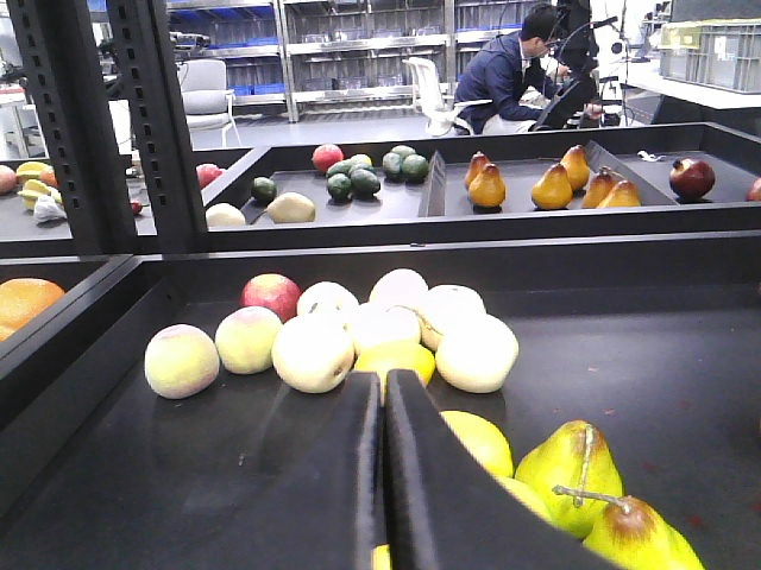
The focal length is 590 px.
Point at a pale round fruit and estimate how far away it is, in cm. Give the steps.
Pixel: (181, 353)
Edge pixels: (168, 326), (191, 395)
Size in pixels = √((191 - 168)² + (395 - 326)²) = 73 px
True size ≈ 7.9 cm
Distance from the camera = focal length · true size / size in pixels = 590 · 7.9 / 73 = 63.8 cm
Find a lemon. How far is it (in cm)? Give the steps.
Pixel: (482, 438)
Edge pixels: (458, 411), (512, 472)
Size in pixels = √((512 - 458)² + (472 - 411)²) = 81 px
True size ≈ 6.3 cm
Distance from the camera = focal length · true size / size in pixels = 590 · 6.3 / 81 = 45.9 cm
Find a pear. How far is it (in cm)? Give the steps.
Pixel: (551, 192)
Edge pixels: (541, 176), (567, 203)
Size in pixels = √((567 - 541)² + (203 - 176)²) = 37 px
True size ≈ 7.3 cm
Distance from the camera = focal length · true size / size in pixels = 590 · 7.3 / 37 = 116.4 cm
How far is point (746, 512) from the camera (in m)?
0.440
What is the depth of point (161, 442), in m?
0.568
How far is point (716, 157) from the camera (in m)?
1.437
